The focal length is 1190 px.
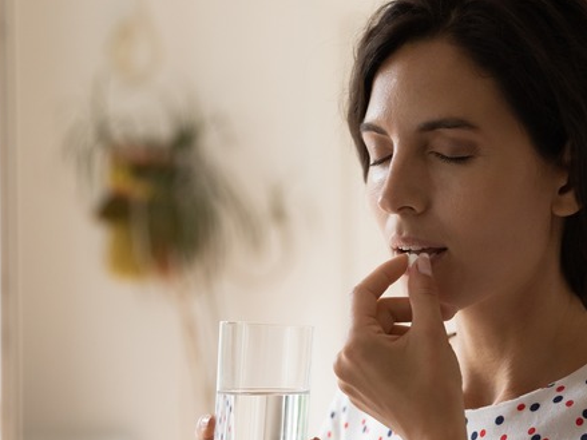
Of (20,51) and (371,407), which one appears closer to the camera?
(371,407)

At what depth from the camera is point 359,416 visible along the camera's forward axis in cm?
145

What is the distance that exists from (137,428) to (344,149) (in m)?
1.22

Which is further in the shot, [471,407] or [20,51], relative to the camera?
[20,51]

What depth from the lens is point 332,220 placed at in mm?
4069

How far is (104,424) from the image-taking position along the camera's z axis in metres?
4.24

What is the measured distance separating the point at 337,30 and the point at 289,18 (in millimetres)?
182

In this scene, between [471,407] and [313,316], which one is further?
[313,316]

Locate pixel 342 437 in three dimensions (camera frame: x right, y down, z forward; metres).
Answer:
(0.06, 0.27, 1.46)

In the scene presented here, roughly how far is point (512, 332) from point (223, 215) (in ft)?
9.57

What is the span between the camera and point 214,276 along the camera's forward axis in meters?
4.15

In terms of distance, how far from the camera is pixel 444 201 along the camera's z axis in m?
1.15

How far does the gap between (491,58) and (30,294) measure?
3.41 m

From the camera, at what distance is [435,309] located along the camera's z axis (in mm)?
1137

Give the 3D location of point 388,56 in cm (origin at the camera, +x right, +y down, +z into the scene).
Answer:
(10, -17, 126)

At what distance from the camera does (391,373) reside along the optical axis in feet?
3.64

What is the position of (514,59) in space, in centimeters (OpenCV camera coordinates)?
(22, -16, 116)

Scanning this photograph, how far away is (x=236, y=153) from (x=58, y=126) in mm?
666

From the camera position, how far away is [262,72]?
4.14 m

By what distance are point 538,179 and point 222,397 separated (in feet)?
1.26

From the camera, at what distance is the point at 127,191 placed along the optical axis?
4.14 metres
